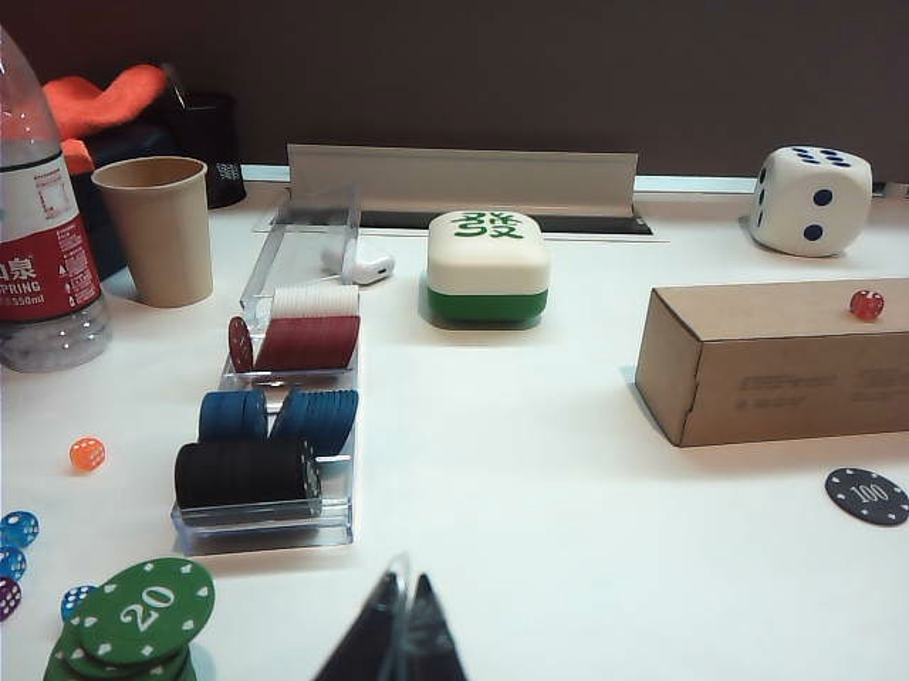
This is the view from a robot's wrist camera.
How much more forward travel do the fingers need to be level with the black chip at column 867, row 495? (Unit: centimeters) Round it.
18 cm
Give me the fingertip distance to the box at column 774, row 362. (Unit: centimeters) Round it.
30 cm
Is the paper cup at column 155, row 227 positioned less than 20 cm from the arm's fingertips? True or false?
false
I need the approach-axis distance from the fingertips to the white-and-green case at column 487, row 264. (Unit: centimeters) Round it.
34 cm
What side-to-side motion aligns the claw with the white-and-green case at column 487, row 264? (Unit: centimeters) Round it.
right: 2 cm
